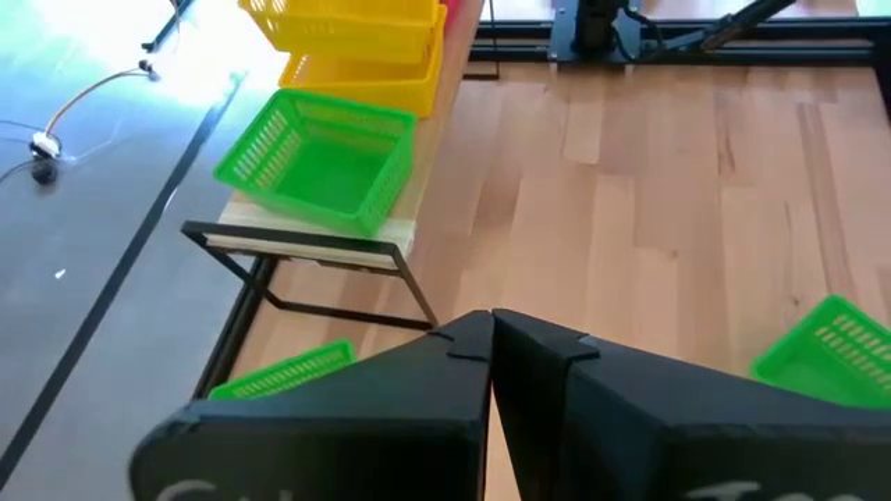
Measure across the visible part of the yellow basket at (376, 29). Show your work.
Physical size ≈ 16.3 cm
Edge pixels: (263, 32), (430, 32)
Apparent size = 430 - 263 = 167 px
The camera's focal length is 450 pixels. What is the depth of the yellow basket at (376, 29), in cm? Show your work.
Depth = focal length · physical size / apparent size = 450 · 16.3 / 167 = 43.9 cm
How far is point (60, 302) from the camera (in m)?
1.792
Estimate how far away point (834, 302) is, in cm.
40.1
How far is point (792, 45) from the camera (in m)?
0.621
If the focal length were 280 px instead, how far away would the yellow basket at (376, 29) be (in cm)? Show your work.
Depth = focal length · physical size / apparent size = 280 · 16.3 / 167 = 27.3 cm
